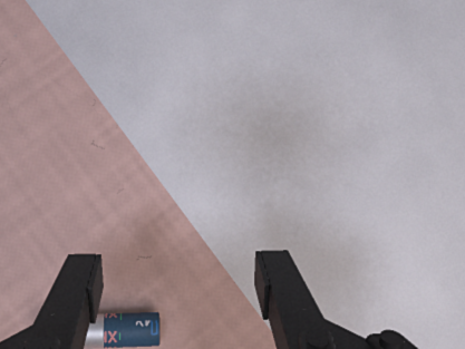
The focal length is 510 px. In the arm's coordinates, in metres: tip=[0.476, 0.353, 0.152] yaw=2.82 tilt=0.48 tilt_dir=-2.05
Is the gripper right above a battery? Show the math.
Battery: pixel (124, 330)
Going straight down, the gripper lands at: (161, 250)
Error right in the image: about -0.018 m
Error up in the image: about -0.032 m
Image right, in the arm's axes = (cos(yaw), sin(yaw)) = (cos(2.82), sin(2.82)) = (-0.949, 0.316)
Image up, in the arm's axes = (-sin(yaw), cos(yaw)) = (-0.316, -0.949)
Move = error right * image right + error up * image up = -0.018 * (-0.949, 0.316) + (-0.032) * (-0.316, -0.949) = (0.027, 0.025) m
Target = tip + move = (0.476, 0.353) + (0.027, 0.025) = (0.503, 0.378) m
Distance to move = sqrt(0.027^2 + 0.025^2) = 0.037 m
Lined up (within 0.02 m)? 0.037 >= 0.02, so no
